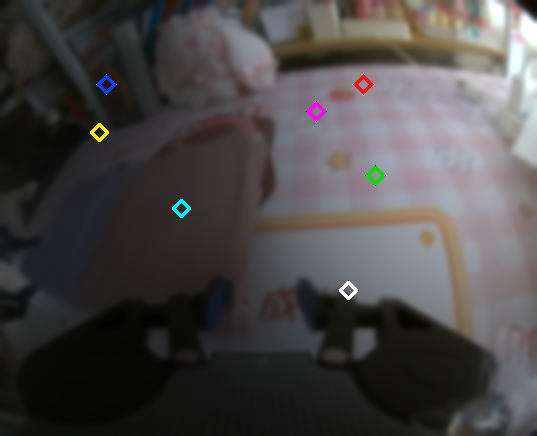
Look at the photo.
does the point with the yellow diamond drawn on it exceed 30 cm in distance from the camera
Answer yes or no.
yes
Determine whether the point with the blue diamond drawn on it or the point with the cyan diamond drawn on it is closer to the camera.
Of the point with the cyan diamond drawn on it and the point with the blue diamond drawn on it, the one nearer the lens is the point with the cyan diamond drawn on it.
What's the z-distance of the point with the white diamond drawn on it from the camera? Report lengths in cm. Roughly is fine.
The camera is separated from the point with the white diamond drawn on it by 16 cm.
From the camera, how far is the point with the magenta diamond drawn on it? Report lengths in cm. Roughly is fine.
Seen from the camera, the point with the magenta diamond drawn on it lies at a depth of 29 cm.
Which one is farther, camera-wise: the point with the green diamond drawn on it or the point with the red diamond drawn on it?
Of the point with the green diamond drawn on it and the point with the red diamond drawn on it, the more distant from the viewpoint is the point with the red diamond drawn on it.
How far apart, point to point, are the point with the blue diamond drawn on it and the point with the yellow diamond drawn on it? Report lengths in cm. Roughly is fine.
The real-world distance between the point with the blue diamond drawn on it and the point with the yellow diamond drawn on it is approximately 21 cm.
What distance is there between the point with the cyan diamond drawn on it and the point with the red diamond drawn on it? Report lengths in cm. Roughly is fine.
The vector from the point with the cyan diamond drawn on it to the point with the red diamond drawn on it has a length of 31 cm.
